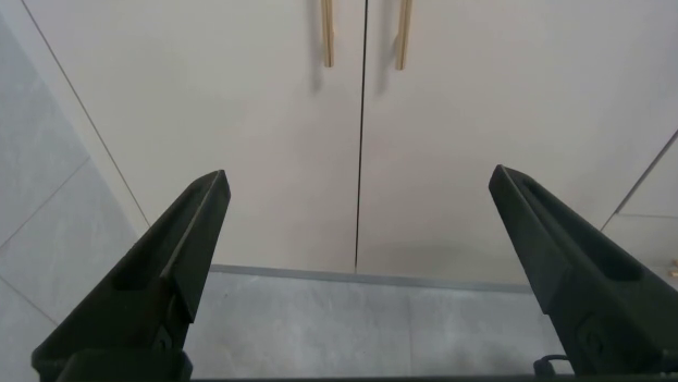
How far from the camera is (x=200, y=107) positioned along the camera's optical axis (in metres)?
0.451

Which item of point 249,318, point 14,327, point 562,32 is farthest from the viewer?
point 249,318

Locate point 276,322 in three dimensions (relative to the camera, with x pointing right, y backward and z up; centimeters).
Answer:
(-12.4, -71.3, -26.1)

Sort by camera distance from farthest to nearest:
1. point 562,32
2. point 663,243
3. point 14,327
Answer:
point 663,243, point 14,327, point 562,32

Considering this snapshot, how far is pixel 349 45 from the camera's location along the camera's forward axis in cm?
38.4

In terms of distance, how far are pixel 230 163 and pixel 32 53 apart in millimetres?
255

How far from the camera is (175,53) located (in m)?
0.405

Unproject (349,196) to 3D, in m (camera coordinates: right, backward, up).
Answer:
(0.016, -0.540, -0.008)

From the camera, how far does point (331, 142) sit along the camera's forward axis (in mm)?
473

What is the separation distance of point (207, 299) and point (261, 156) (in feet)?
1.336

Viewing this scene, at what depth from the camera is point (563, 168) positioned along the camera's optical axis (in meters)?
0.479

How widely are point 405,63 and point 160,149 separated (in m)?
0.350

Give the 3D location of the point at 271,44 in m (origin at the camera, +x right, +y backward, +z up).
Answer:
(-0.073, -0.390, 0.158)

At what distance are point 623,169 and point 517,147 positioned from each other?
0.147 metres

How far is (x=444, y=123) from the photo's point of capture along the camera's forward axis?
444 mm

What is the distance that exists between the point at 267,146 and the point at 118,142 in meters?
0.211

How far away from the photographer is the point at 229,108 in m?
0.449

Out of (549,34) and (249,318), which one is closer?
(549,34)

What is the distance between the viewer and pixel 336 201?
549 millimetres

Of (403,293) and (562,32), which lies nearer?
(562,32)

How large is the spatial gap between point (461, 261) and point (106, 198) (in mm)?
591

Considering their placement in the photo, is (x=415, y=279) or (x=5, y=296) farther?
(x=415, y=279)

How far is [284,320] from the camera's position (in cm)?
71.7
